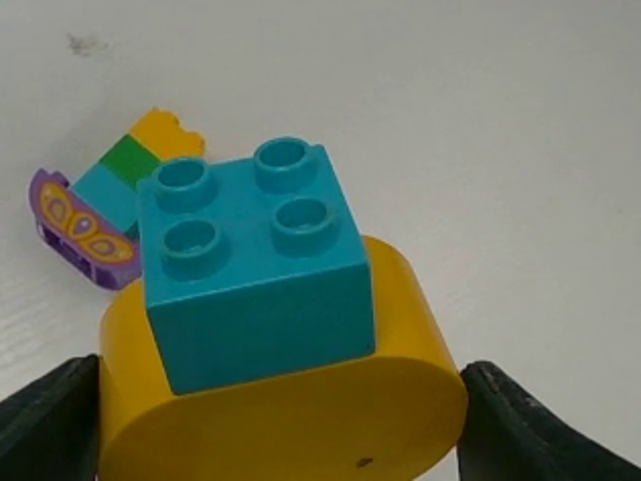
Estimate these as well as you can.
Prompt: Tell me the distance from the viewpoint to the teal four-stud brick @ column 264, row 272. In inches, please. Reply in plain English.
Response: The image puts the teal four-stud brick @ column 264, row 272 at a depth of 4.1 in.

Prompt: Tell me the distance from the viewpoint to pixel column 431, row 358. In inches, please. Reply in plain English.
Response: The image puts pixel column 431, row 358 at a depth of 4.8 in.

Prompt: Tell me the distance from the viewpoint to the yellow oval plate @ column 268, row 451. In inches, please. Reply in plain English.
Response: The image puts the yellow oval plate @ column 268, row 451 at a depth of 4.9 in.

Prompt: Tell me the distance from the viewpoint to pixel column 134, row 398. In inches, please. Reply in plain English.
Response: The image puts pixel column 134, row 398 at a depth of 4.6 in.

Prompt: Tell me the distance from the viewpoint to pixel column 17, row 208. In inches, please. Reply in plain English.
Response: The image puts pixel column 17, row 208 at a depth of 14.6 in.

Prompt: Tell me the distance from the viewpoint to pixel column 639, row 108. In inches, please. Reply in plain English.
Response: The image puts pixel column 639, row 108 at a depth of 18.9 in.

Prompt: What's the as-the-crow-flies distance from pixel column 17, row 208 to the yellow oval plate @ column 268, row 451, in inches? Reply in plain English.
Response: Going straight from pixel column 17, row 208 to the yellow oval plate @ column 268, row 451 covers 11.1 in.

